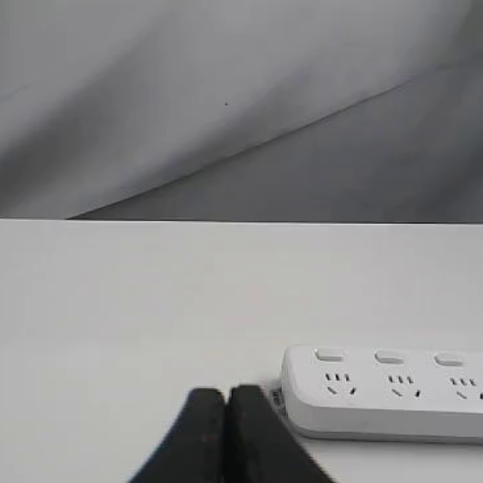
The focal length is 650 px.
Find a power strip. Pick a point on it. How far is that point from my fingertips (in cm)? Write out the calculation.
Where the fingertips would meet: pixel (231, 459), depth ≈ 12.0 cm
Power strip: pixel (463, 391), depth ≈ 39.9 cm
Ahead = object depth − fingertip depth = 39.9 − 12.0 = 27.9 cm
Right of the fingertips ≈ 14.6 cm
Down from the fingertips ≈ 3.2 cm
Distance = √(ahead² + right² + down²) = √(27.9² + 14.6² + 3.2²) = 31.7 cm
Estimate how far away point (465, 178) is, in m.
1.065
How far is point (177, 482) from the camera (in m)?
0.082
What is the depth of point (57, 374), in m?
0.448
